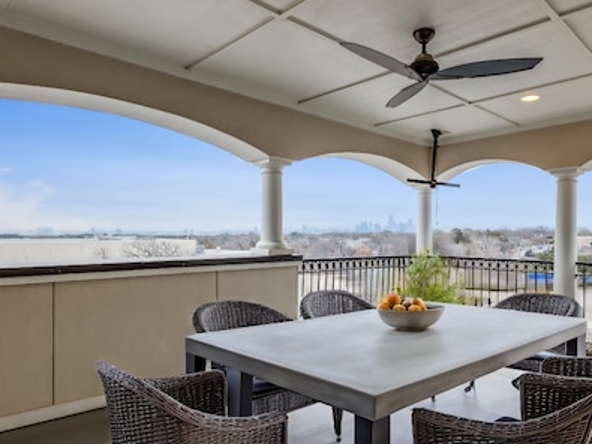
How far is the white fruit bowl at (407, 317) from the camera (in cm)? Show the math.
Endpoints: (378, 315), (444, 309)
Real size: about 34.2 cm
Size in the image = sqrt((444 - 378)^2 + (315 - 309)^2) = 66 px
Focal length: about 450 px
Distance from the camera = focal length * real size / size in the image = 450 * 34.2 / 66 = 233.2 cm
